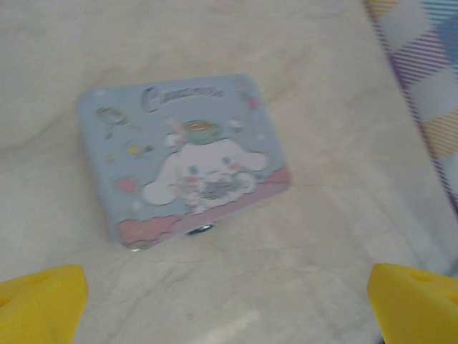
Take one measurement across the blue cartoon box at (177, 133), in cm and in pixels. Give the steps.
Real span ≈ 12.8 cm
Opposite edges: (162, 82), (206, 224)
Span in the image = sqrt((206 - 162)^2 + (224 - 82)^2) = 149 px
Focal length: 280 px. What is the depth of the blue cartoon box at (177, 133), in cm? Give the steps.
Depth = focal length * real span / span in the image = 280 * 12.8 / 149 = 24.1 cm
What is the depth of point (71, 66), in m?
0.29
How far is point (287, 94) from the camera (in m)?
0.43
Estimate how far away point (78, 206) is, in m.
0.26
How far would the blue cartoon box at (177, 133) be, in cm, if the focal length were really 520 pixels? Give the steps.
Depth = focal length * real span / span in the image = 520 * 12.8 / 149 = 44.7 cm
